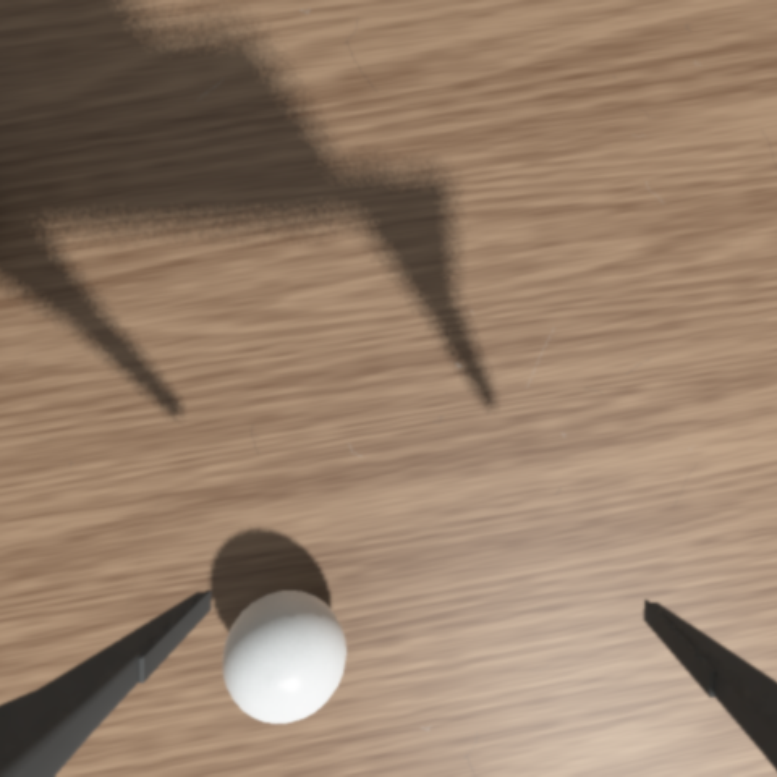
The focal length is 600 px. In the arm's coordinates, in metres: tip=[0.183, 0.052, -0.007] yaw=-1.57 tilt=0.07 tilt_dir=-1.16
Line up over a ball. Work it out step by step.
Ball: pixel (284, 656)
Where the gripper would land: (415, 536)
Gap right in the image ≈ -0.039 m
Gap up in the image ≈ -0.026 m
Image right, in the arm's axes = (cos(yaw), sin(yaw)) = (cos(-1.57), sin(-1.57)) = (0.001, -1.000)
Image up, in the arm's axes = (-sin(yaw), cos(yaw)) = (1.000, 0.001)
Move = gap right × image right + gap up × image up = -0.039 × (0.001, -1.000) + (-0.026) × (1.000, 0.001) = (-0.026, 0.039) m
Target = tip + move = (0.183, 0.052) + (-0.026, 0.039) = (0.157, 0.091) m
Distance to move = √((-0.026)² + 0.039²) = 0.047 m
Lined up already (within 0.02 m)? 0.047 ≥ 0.02, so no
